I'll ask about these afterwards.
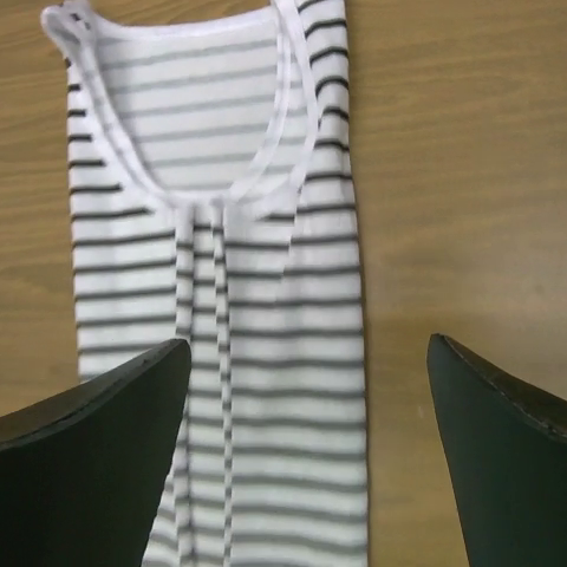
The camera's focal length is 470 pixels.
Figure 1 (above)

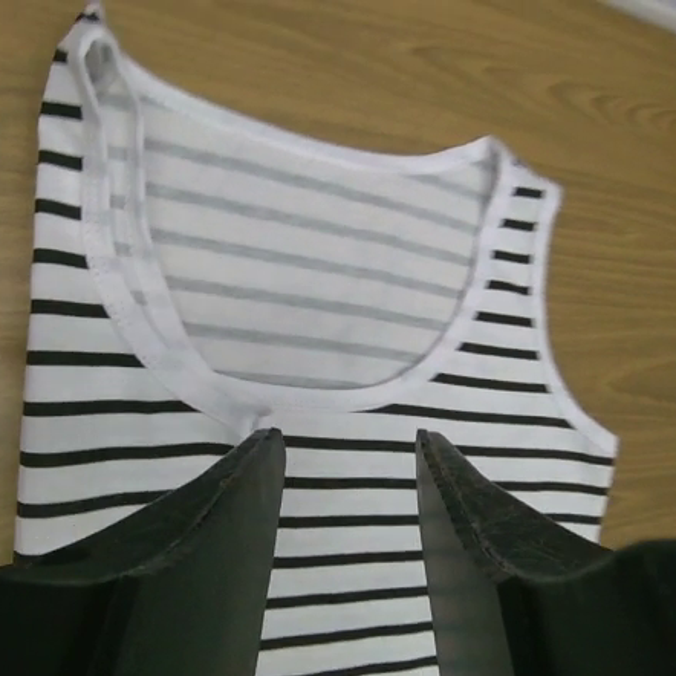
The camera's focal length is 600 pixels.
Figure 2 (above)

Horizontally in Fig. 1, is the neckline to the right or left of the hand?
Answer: Left.
